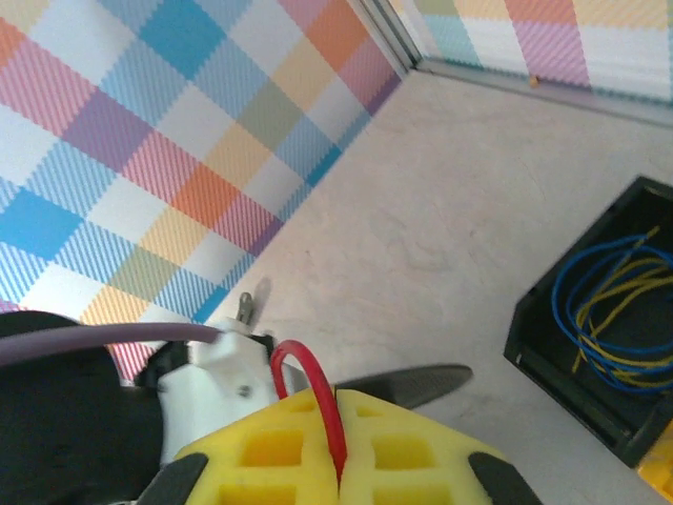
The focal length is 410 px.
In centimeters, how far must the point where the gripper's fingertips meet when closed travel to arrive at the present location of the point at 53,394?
9.5

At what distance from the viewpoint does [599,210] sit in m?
0.41

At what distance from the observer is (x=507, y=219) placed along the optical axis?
1.533 ft

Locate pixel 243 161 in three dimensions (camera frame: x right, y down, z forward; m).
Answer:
(-0.150, -0.158, 0.705)

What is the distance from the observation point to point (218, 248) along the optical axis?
760 mm

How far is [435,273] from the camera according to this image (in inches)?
19.45

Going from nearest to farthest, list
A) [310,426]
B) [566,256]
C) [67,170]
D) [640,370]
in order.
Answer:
1. [310,426]
2. [640,370]
3. [566,256]
4. [67,170]

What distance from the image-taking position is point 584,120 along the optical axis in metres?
0.46

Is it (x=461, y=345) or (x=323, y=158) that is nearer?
(x=461, y=345)

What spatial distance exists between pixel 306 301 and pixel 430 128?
31.4 centimetres

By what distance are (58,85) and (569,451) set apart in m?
0.70

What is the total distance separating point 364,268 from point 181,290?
384 millimetres

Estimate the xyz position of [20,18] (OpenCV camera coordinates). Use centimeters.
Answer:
(-37.0, -28.0, 48.8)

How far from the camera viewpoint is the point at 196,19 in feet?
1.88

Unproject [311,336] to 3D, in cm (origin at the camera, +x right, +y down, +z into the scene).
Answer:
(-2.7, 11.4, 57.2)

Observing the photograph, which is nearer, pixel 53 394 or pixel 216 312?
pixel 53 394

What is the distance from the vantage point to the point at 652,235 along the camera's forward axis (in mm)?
346

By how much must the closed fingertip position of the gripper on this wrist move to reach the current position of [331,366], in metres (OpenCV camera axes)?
(-0.001, 0.108, 0.433)

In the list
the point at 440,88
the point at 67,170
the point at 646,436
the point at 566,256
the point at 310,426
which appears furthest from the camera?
the point at 440,88

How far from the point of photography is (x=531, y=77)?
0.55 meters

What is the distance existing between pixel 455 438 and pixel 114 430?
119 mm

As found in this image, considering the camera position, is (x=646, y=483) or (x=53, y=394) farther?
(x=646, y=483)

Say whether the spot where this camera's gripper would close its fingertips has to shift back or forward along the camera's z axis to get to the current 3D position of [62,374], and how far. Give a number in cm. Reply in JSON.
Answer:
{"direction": "forward", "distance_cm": 3.8}

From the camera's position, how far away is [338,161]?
28.25 inches

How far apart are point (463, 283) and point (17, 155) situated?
59.8cm

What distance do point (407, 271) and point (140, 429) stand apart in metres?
0.38

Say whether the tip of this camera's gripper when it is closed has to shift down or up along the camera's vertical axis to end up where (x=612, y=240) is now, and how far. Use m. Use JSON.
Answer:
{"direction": "up", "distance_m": 0.046}
